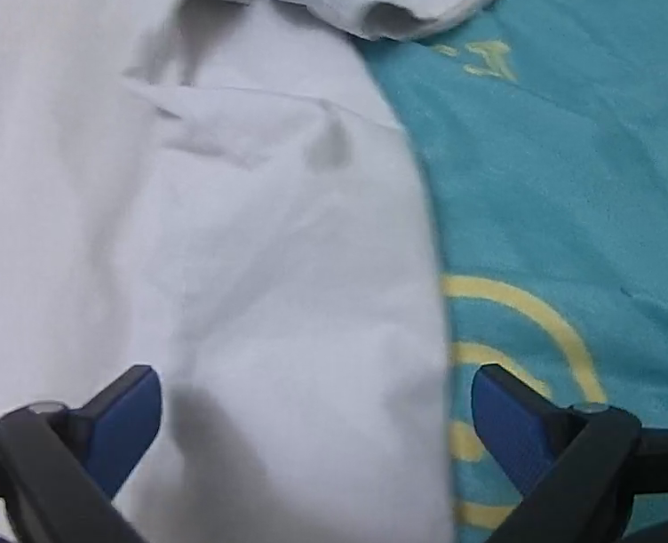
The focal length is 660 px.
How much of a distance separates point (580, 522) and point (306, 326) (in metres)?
0.12

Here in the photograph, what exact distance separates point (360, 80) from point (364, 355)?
11.2cm

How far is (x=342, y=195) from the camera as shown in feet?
0.64

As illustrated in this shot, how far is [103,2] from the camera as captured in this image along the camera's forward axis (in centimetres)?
27.6

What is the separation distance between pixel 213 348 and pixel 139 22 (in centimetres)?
15.7

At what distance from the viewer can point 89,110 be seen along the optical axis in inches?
9.42

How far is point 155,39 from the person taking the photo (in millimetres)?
238

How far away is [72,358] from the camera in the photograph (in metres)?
0.19

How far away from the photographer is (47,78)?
259mm

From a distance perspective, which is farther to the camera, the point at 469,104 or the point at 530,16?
the point at 530,16

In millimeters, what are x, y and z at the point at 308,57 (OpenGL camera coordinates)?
(-10, 83, -249)

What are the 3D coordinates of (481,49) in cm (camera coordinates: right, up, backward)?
(6.4, 9.4, -26.6)

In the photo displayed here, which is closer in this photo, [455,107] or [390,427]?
[390,427]

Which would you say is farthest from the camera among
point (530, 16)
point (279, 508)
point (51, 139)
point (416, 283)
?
point (530, 16)

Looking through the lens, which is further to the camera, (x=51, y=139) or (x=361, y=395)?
(x=51, y=139)

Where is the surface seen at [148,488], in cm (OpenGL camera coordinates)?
(-4.9, -5.9, -16.8)

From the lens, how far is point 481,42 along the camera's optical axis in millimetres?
269

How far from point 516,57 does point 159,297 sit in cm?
17.9

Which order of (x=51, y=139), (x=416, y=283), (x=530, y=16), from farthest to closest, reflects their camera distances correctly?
(x=530, y=16) → (x=51, y=139) → (x=416, y=283)

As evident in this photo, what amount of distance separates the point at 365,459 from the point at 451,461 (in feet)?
0.08

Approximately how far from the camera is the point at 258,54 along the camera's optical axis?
10.02 inches

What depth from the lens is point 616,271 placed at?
0.20 m

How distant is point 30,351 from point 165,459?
59 millimetres
